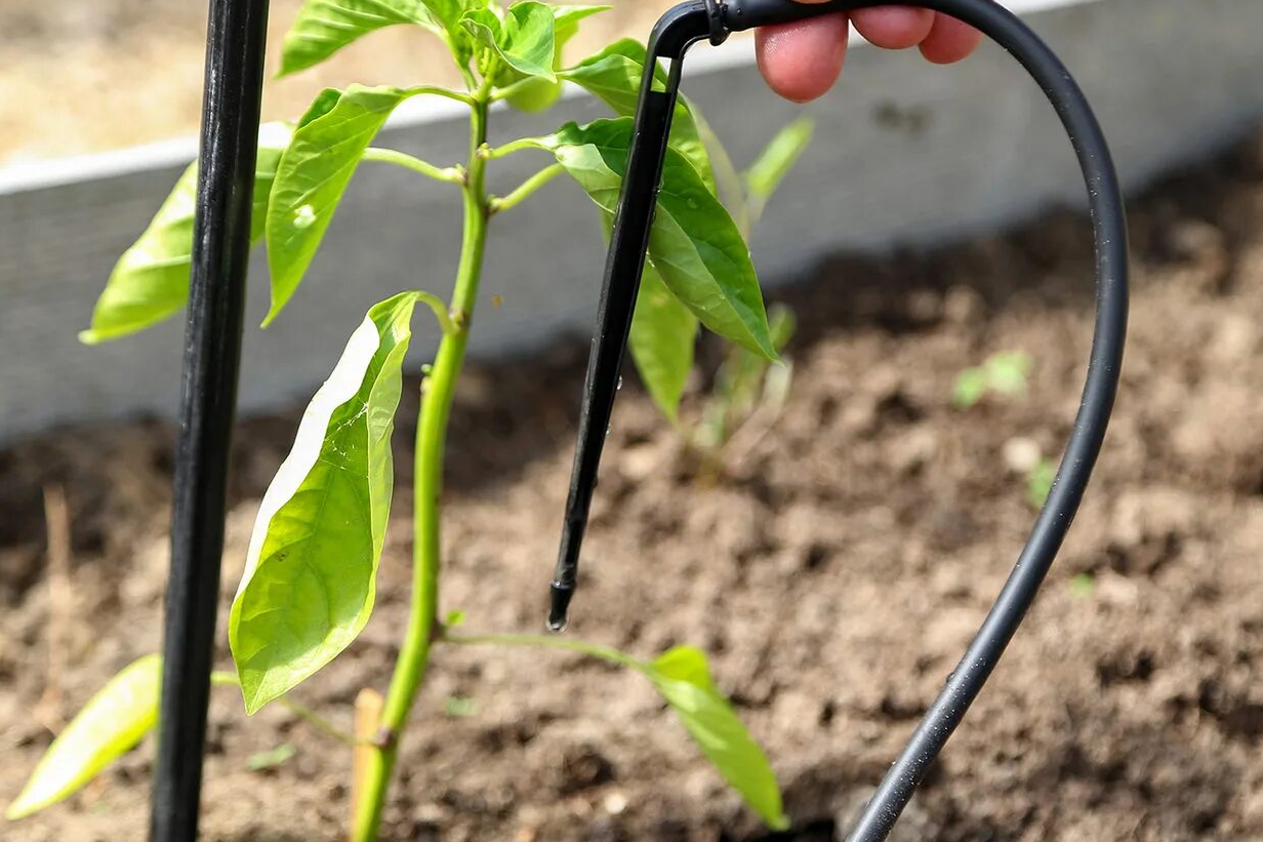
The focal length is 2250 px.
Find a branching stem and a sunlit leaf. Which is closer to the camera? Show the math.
Branching stem: at (421, 528), depth ≈ 42.7 cm
Sunlit leaf: at (323, 518), depth ≈ 36.1 cm
Depths: 36.1 < 42.7
Closer to the camera: sunlit leaf
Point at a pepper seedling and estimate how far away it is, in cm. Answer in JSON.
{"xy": [370, 381], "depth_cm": 36.6}
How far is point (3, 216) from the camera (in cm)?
58.1
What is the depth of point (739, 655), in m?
0.560
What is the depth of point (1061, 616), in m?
0.563
